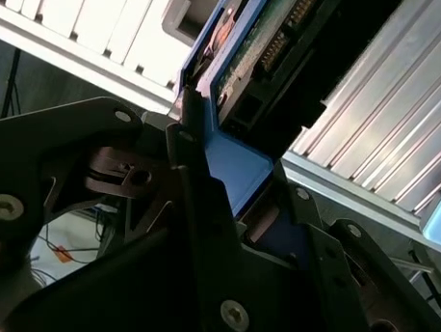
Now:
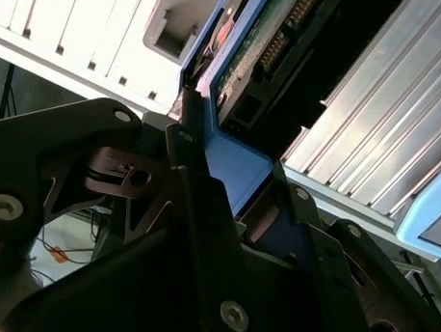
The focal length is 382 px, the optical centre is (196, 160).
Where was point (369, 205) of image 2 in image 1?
[393, 201]
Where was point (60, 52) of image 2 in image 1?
[73, 39]
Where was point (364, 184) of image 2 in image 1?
[389, 179]
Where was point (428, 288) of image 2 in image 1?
[438, 288]
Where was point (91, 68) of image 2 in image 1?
[107, 55]
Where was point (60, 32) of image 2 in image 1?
[74, 17]
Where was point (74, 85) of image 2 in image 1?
[88, 74]
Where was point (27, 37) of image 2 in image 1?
[39, 22]
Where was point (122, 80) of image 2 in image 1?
[139, 69]
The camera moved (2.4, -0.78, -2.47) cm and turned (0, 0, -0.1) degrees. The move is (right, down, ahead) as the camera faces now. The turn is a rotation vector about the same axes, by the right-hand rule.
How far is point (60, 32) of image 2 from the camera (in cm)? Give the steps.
Same point in image 1: (74, 17)
Lens distortion: small
With the camera's turn undone = (74, 17) rotated by (0, 0, 0.1) degrees = (74, 17)
Parallax in y = 17 − 32 = -15 px
Pixels from centre = 17 − 160 = -143 px
Depth = (focal length × move down − pixels from centre × move ahead) ÷ parallax = (382 × (-0.78) − (-143) × (-2.47)) ÷ (-15) = (-297.96 − 353.21) ÷ (-15) = -651.17 ÷ (-15) = 43.4 cm
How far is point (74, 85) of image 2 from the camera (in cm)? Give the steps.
Same point in image 1: (88, 74)
Lens distortion: small
With the camera's turn undone = (88, 74) rotated by (0, 0, 0.1) degrees = (88, 74)
Parallax in x = 88 − 74 = 14 px
Pixels from centre = 88 − 196 = -108 px
Depth = (focal length × move right − pixels from centre × move ahead) ÷ parallax = (382 × 2.4 − (-108) × (-2.47)) ÷ 14 = (916.8 − 266.76) ÷ 14 = 650.04 ÷ 14 = 46.4 cm
